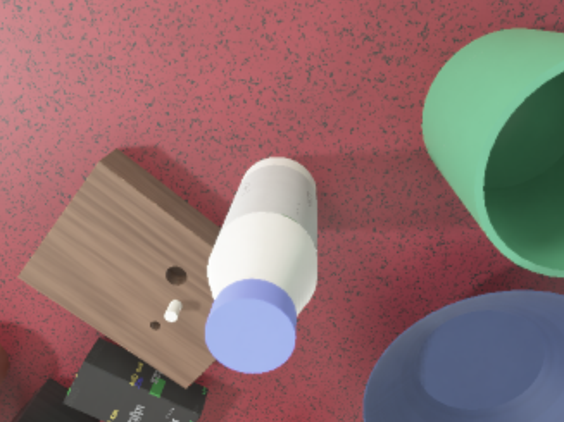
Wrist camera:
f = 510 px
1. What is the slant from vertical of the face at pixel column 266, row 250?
approx. 19 degrees
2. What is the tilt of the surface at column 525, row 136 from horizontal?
approx. 0 degrees
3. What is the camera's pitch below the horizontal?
approx. 68 degrees
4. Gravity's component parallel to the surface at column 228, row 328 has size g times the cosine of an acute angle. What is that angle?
approx. 90 degrees
